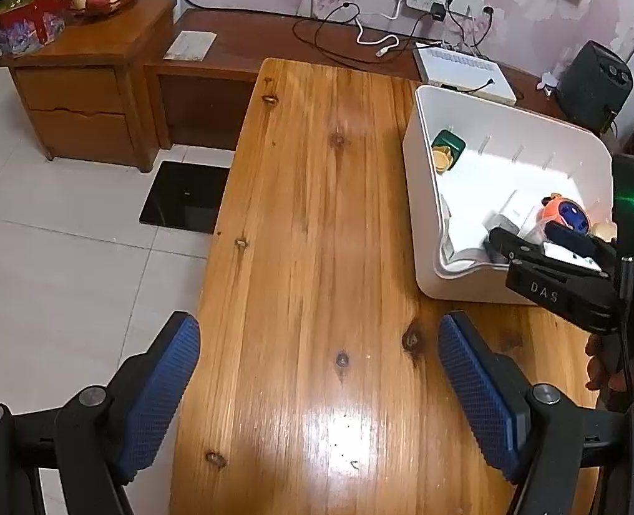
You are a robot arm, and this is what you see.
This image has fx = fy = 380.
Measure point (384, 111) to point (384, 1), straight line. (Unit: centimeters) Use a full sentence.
A straight line from point (384, 111) to point (384, 1) would be 88.0 cm long.

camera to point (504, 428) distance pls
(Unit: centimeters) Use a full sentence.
The distance from the camera to point (504, 428) comes out to 6.7 cm.

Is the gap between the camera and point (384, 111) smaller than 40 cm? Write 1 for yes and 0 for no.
0

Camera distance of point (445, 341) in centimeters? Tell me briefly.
Point (445, 341) appears at a camera distance of 10.5 cm.

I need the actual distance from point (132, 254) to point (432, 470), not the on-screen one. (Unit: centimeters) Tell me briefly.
The Euclidean distance from point (132, 254) to point (432, 470) measures 99.5 cm.

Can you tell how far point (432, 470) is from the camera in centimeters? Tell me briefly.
The depth of point (432, 470) is 28.3 cm.

